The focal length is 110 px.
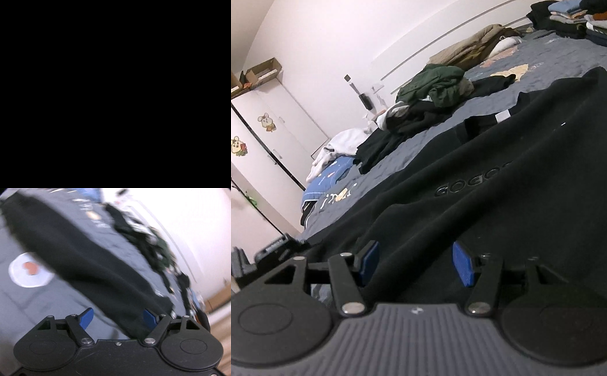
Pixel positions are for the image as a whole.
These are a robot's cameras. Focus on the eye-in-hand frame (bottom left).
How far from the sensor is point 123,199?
1336 millimetres

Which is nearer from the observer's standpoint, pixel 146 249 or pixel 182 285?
pixel 146 249

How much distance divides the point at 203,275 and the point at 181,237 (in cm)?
80.5

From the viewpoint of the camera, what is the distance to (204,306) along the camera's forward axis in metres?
1.49

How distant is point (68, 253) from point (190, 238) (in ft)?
5.91

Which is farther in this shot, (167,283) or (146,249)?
(167,283)

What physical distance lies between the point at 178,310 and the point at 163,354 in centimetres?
77.0

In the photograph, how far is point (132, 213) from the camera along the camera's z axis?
1.37 m

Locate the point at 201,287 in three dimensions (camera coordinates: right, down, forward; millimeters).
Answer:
(1559, 68, 1587)

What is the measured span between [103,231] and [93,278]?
256mm

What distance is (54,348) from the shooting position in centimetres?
4.7

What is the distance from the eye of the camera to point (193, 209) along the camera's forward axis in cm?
107.8

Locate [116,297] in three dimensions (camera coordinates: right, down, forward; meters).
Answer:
(-0.003, 0.025, 0.189)

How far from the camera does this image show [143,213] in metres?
1.34

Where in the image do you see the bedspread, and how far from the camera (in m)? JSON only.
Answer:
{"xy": [36, 303], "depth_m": 0.099}

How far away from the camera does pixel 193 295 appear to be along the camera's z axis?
104.2 centimetres

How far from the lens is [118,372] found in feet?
0.12

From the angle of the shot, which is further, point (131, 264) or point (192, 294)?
point (192, 294)
